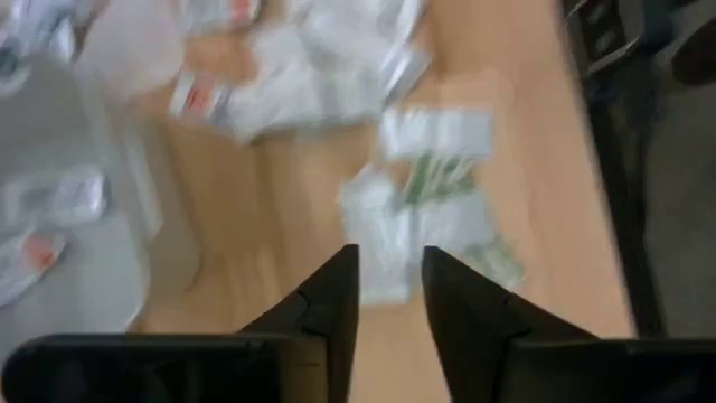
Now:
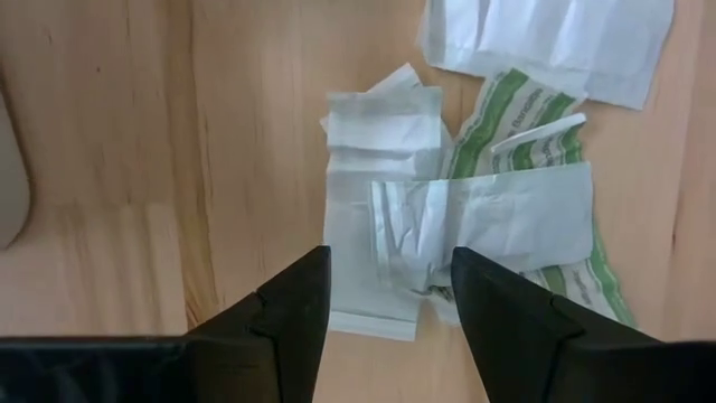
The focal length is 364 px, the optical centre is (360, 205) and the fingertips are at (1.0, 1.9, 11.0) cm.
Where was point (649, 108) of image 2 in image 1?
[494, 154]
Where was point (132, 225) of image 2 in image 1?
[250, 269]
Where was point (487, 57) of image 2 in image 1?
[409, 148]
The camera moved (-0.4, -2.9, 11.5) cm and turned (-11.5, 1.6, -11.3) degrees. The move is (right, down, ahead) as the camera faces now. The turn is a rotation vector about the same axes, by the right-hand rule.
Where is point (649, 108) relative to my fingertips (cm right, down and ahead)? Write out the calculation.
Same point in image 1: (494, 154)
Lens distortion: small
With the camera's turn undone = (494, 154) rotated by (11.5, -1.6, 11.3) degrees = (503, 106)
Disparity in x = 503 - 649 = -146 px
Pixels from centre = 503 - 360 = 143 px
Depth = (focal length · move right - pixels from centre · move ahead) / disparity = (364 · (-0.4) - 143 · 11.5) / (-146) = (-145.6 - 1644.5) / (-146) = -1790.1 / (-146) = 12.3 cm
Right of the camera = (x - centre x) · depth / focal length = (649 - 360) · 12.3 / 364 = 9.8 cm
Down from the camera = (y - centre y) · depth / focal length = (108 - 205) · 12.3 / 364 = -3.3 cm
Offset = (right, down, depth) - fingertips = (9.8, -3.3, 12.3) - (1.0, 1.9, 11.0) = (8.8, -5.2, 1.3) cm
If I closed now, would that point be between the fingertips? no
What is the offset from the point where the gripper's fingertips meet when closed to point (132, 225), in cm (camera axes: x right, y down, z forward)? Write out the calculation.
Same point in image 1: (250, 269)
Lens distortion: small
With the camera's turn undone = (250, 269) rotated by (11.5, -1.6, 11.3) degrees = (237, 172)
Disparity in x = 237 - 132 = 105 px
Pixels from centre = 237 - 360 = -123 px
Depth = (focal length · move right - pixels from centre · move ahead) / disparity = (364 · (-0.4) - (-123) · 11.5) / 105 = (-145.6 - (-1414.5)) / 105 = 1268.9 / 105 = 12.1 cm
Right of the camera = (x - centre x) · depth / focal length = (132 - 360) · 12.1 / 364 = -7.6 cm
Down from the camera = (y - centre y) · depth / focal length = (225 - 205) · 12.1 / 364 = 0.7 cm
Offset = (right, down, depth) - fingertips = (-7.6, 0.7, 12.1) - (1.0, 1.9, 11.0) = (-8.6, -1.2, 1.1) cm
If I closed now, would that point be between the fingertips? no
